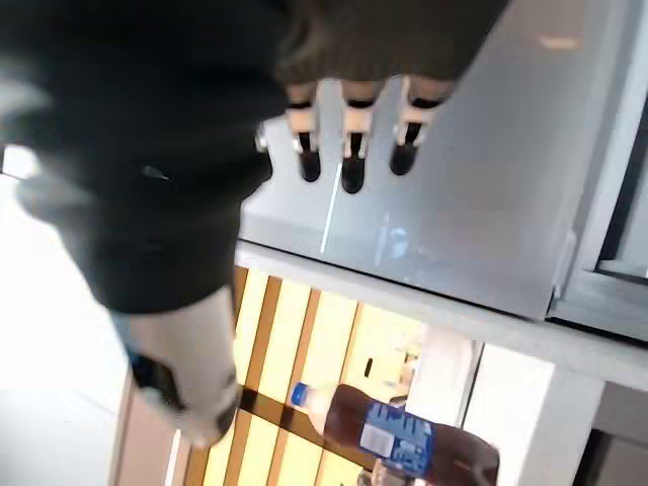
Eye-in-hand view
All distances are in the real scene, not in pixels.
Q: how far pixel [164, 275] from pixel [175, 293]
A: About 0.2 in.
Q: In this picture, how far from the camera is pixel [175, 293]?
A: 2.9 in.
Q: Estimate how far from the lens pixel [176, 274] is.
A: Looks like 2.8 in.
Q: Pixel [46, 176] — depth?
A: Approximately 2.2 in.
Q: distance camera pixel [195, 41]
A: It's 1.9 in away.
